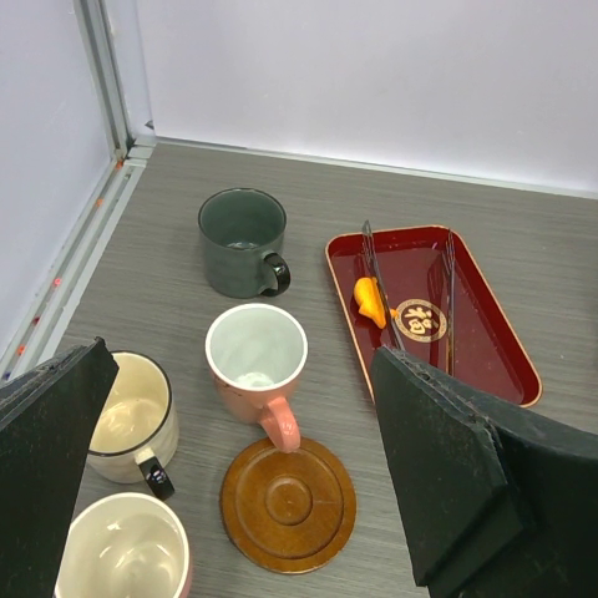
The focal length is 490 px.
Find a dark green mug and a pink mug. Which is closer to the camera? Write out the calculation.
Dark green mug: pixel (242, 221), depth ≈ 54.4 cm
Pink mug: pixel (256, 343), depth ≈ 44.1 cm
Depths: 44.1 < 54.4
Answer: pink mug
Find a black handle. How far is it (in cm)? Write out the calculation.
Location: (156, 479)
Edges: (146, 460), (168, 498)
Apparent size = √((168 - 146)² + (498 - 460)²) = 44 px
True size ≈ 3.3 cm
Distance = focal length · true size / apparent size = 490 · 3.3 / 44 = 36.8 cm
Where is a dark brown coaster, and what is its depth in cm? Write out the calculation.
Location: (289, 505)
Edges: (222, 508), (355, 504)
Apparent size = √((355 - 222)² + (508 - 504)²) = 133 px
True size ≈ 10.8 cm
Distance = focal length · true size / apparent size = 490 · 10.8 / 133 = 39.8 cm
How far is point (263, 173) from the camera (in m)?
0.67
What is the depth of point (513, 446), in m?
0.07
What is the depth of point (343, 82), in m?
0.62
